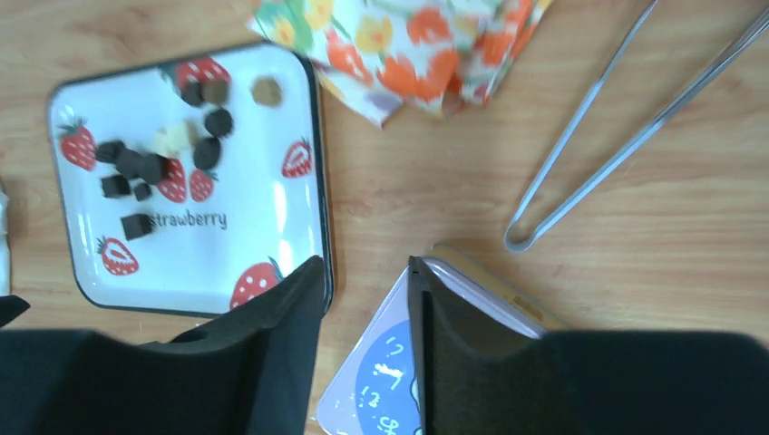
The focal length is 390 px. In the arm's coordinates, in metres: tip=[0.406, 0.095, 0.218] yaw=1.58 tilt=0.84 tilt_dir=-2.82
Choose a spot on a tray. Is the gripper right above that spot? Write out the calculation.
Tray: at (238, 217)
Spot straight below the gripper: (450, 221)
Error right in the picture ≈ -0.215 m
Error up in the picture ≈ -0.002 m
Picture right, in the arm's axes = (cos(yaw), sin(yaw)) = (cos(1.58), sin(1.58)) = (-0.009, 1.000)
Picture up, in the arm's axes = (-sin(yaw), cos(yaw)) = (-1.000, -0.009)
Move = error right × picture right + error up × picture up = -0.215 × (-0.009, 1.000) + (-0.002) × (-1.000, -0.009) = (0.004, -0.215) m
Target = tip + move = (0.406, 0.095) + (0.004, -0.215) = (0.410, -0.120) m
Distance to move = √(0.004² + (-0.215)²) = 0.215 m
Lined up (within 0.02 m)? 0.215 ≥ 0.02, so no
